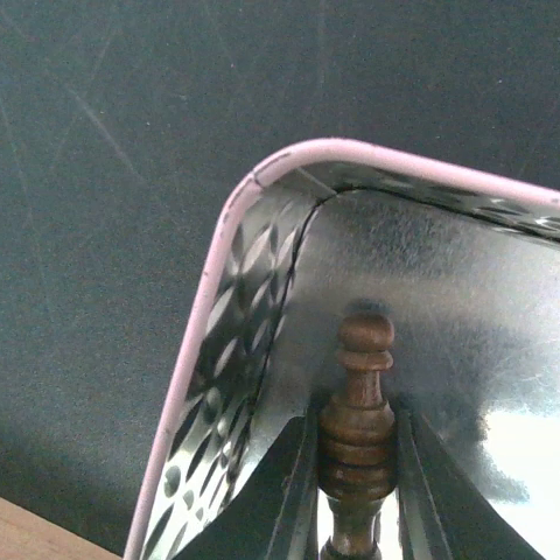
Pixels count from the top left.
Question: Robot, how far are your fingertips from the dark brown pawn at (356,422)? Give it in inches. Reply in plain English.
Answer: That's about 0.4 inches.

